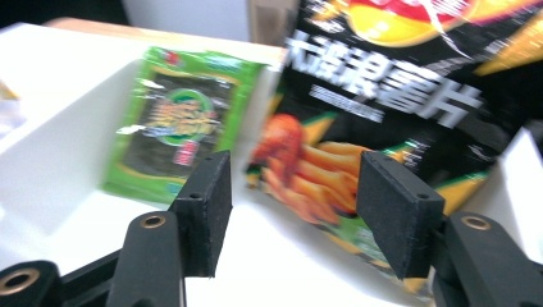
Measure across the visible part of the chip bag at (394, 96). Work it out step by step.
Physical span ≈ 12.8 cm
Edge pixels: (291, 33), (496, 159)
Apparent span = sqrt((496 - 291)^2 + (159 - 33)^2) = 241 px
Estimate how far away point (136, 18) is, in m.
1.537
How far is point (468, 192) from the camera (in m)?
0.142
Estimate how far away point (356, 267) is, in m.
0.192
